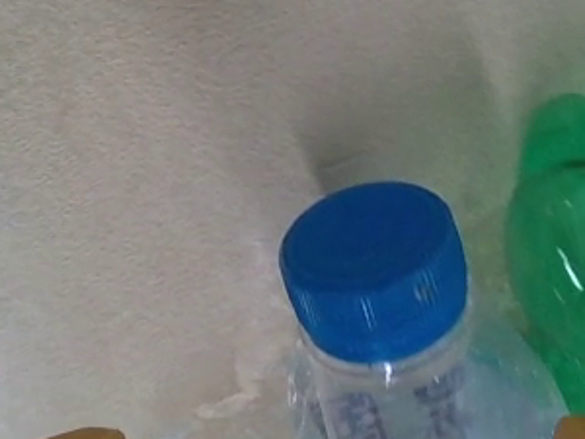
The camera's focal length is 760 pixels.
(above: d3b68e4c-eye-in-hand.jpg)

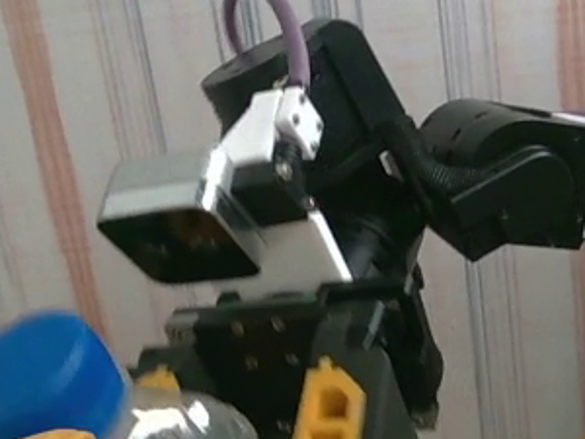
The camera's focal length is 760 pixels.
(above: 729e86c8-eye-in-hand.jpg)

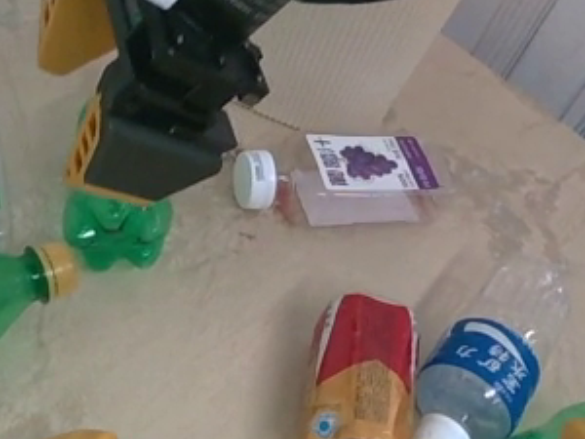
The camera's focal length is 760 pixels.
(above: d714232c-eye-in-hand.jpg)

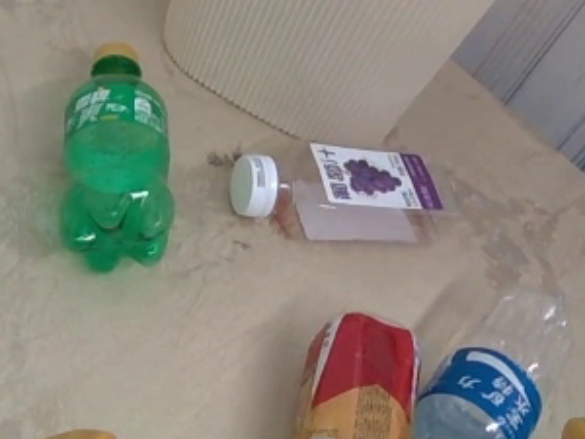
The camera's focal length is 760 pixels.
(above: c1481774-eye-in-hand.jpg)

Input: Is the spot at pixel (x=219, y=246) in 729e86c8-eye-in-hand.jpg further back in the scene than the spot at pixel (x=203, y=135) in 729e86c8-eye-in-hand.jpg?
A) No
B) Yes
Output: A
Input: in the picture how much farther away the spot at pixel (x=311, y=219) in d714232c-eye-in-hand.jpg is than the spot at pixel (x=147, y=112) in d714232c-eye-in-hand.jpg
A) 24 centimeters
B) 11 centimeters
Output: A
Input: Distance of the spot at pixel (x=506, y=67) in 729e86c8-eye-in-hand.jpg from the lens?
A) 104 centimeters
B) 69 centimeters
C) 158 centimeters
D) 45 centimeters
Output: B
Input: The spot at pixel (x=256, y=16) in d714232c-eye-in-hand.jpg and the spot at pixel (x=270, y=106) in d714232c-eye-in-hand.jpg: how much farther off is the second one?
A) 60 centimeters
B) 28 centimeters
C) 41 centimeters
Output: B
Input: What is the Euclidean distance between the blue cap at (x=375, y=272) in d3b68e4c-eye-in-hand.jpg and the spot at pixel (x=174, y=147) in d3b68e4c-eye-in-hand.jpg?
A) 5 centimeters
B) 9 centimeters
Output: A
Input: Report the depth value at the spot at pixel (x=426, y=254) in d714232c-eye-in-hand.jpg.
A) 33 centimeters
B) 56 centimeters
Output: B
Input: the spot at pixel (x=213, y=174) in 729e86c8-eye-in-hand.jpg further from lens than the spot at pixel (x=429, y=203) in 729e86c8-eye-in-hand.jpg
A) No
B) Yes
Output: A
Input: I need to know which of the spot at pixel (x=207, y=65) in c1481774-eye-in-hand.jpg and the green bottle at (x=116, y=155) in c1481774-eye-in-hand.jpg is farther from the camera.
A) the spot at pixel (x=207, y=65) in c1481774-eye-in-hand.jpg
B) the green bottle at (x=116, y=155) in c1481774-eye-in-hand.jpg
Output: A
